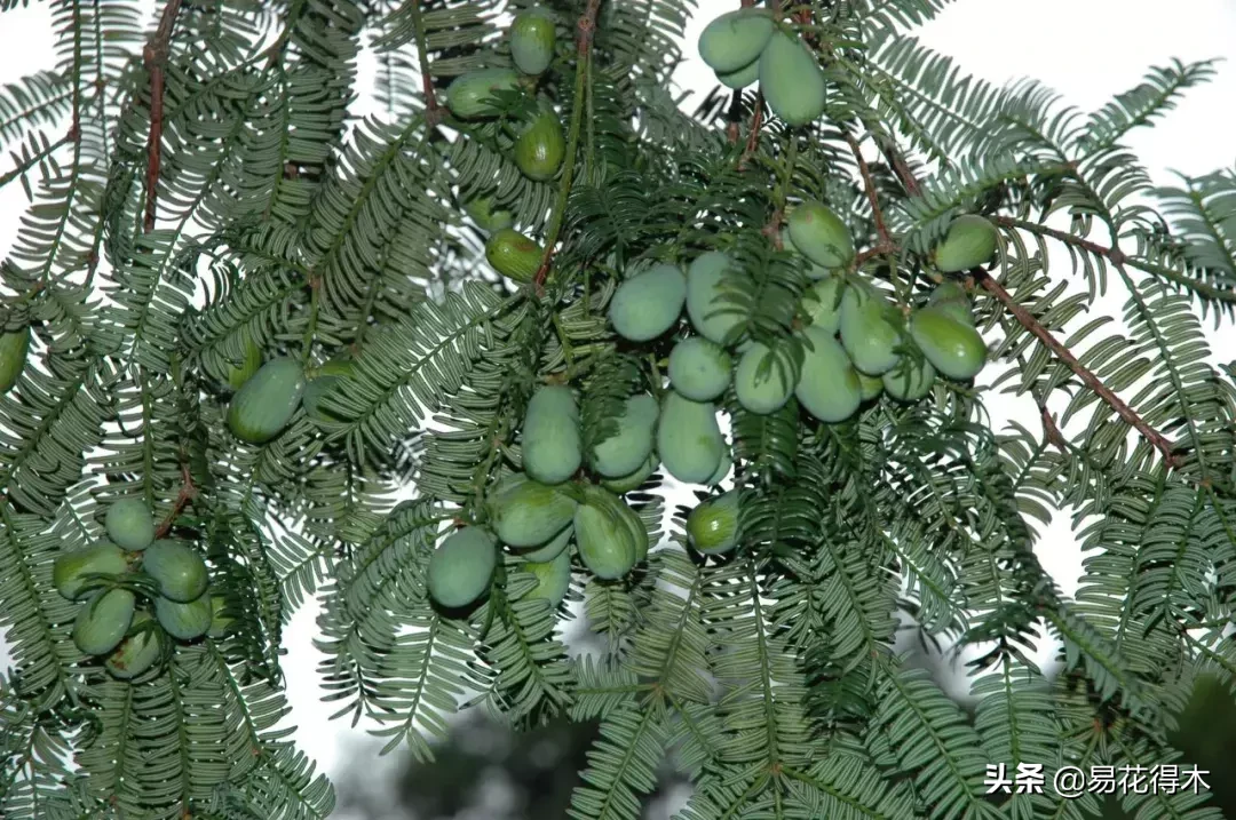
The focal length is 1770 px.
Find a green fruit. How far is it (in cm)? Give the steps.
Position in the image: (552, 435)
Endpoints: (552, 483), (553, 384)
Size in pixels = sqrt((553 - 552)^2 + (483 - 384)^2) = 99 px
Physical size: about 2.5 cm
Distance = focal length * physical size / size in pixels = 1770 * 2.5 / 99 = 44.7 cm
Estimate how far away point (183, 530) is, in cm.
53.4
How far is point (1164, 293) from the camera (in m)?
0.48
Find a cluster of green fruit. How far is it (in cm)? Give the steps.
Position in the image: (135, 582)
Endpoints: (93, 544), (181, 639)
Size in pixels = sqrt((181 - 93)^2 + (639 - 544)^2) = 129 px
Physical size: about 3.7 cm
Distance = focal length * physical size / size in pixels = 1770 * 3.7 / 129 = 50.8 cm
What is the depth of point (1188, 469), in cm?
48.4
